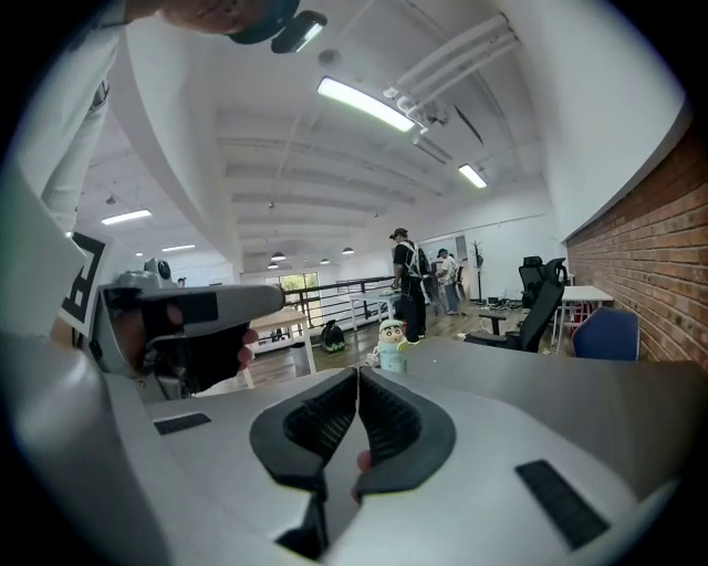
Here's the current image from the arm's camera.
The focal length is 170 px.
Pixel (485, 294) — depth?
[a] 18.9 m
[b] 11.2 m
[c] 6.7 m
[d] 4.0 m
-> [d]
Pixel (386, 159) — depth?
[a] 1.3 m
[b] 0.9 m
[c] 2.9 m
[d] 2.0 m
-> [c]
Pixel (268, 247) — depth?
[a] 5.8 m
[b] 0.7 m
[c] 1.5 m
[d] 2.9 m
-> [a]
